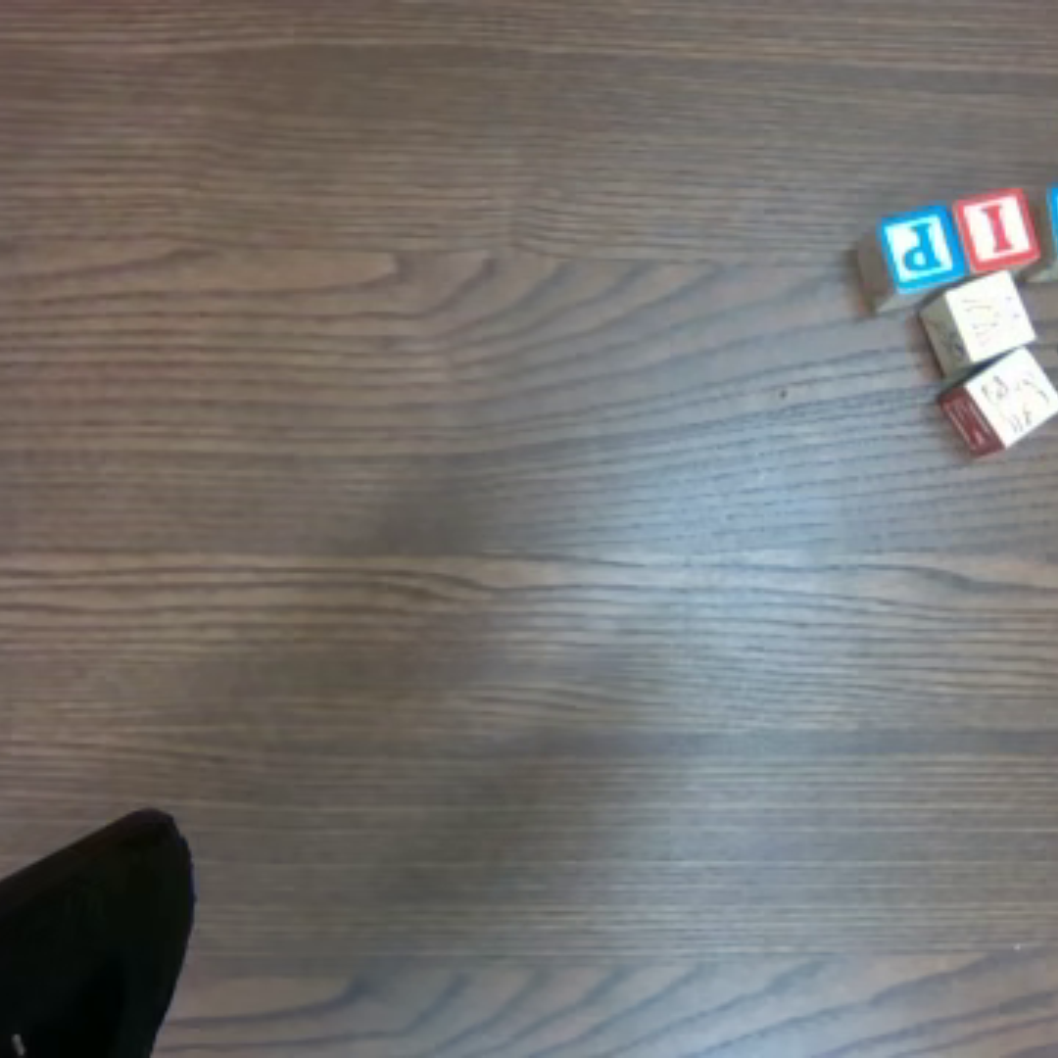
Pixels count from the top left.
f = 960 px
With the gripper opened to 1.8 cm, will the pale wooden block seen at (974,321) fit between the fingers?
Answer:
no
